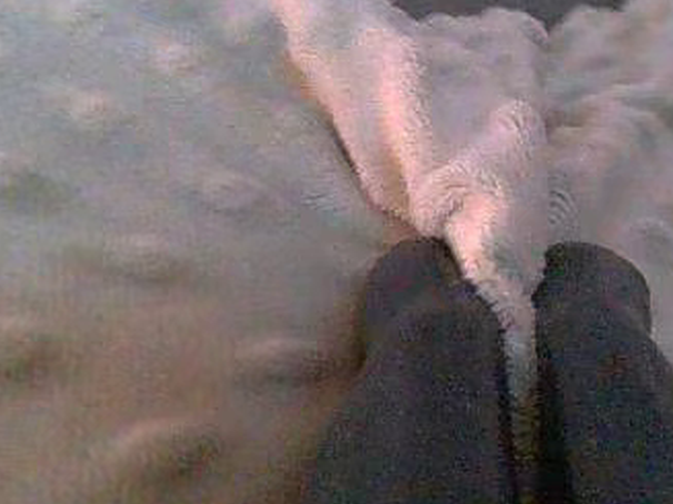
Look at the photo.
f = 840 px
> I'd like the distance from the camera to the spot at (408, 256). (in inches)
3.6
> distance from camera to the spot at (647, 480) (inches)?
2.4
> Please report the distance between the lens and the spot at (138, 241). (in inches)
3.7
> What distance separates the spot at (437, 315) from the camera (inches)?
2.9
